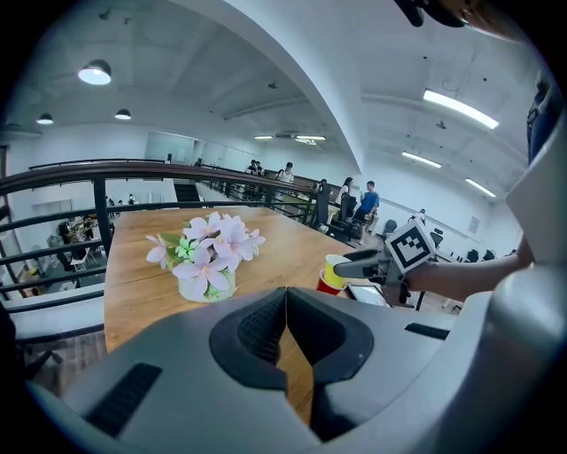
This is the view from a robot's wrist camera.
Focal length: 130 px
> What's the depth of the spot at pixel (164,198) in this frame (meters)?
2.891m
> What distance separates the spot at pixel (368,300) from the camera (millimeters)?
351mm
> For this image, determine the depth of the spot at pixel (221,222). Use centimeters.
21.4cm
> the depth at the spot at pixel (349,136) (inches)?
91.5in
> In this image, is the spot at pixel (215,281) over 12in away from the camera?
nope
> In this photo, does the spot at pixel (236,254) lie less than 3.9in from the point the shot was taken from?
nope
